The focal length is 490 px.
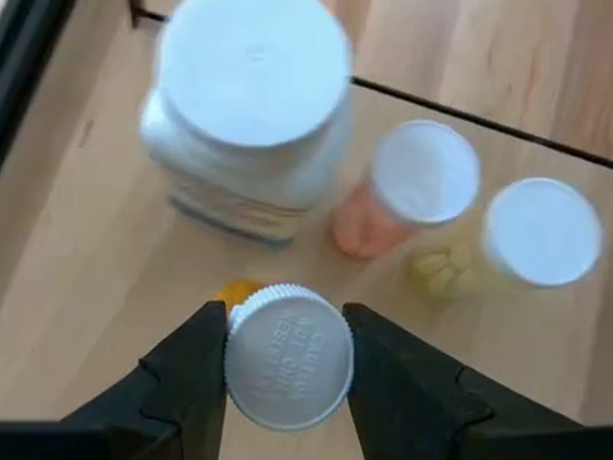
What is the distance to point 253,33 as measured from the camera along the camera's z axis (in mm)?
94

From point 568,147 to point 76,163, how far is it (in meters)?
0.215

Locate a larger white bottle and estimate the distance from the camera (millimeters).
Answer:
(252, 103), 94 millimeters

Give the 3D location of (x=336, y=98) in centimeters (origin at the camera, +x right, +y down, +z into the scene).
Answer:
(0.6, -2.6, 9.7)

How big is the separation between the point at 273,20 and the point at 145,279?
0.115 metres

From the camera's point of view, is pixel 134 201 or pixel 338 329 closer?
pixel 338 329

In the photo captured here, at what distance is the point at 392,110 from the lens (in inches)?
8.65

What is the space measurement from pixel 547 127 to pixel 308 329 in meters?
0.192

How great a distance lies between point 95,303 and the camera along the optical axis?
0.175 metres

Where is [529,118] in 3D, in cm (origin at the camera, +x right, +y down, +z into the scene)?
(10.1, -5.1, 23.6)

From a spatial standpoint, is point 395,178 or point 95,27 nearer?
point 395,178

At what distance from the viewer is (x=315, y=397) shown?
91 mm

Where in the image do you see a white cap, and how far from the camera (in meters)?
(288, 355), 0.090 meters

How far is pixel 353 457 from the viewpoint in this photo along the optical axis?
0.164 m

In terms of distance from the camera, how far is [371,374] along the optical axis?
85 mm

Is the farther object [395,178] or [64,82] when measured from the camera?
[64,82]

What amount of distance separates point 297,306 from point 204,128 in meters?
0.038

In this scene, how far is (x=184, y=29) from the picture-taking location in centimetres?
9.2

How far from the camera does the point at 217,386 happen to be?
3.15 inches
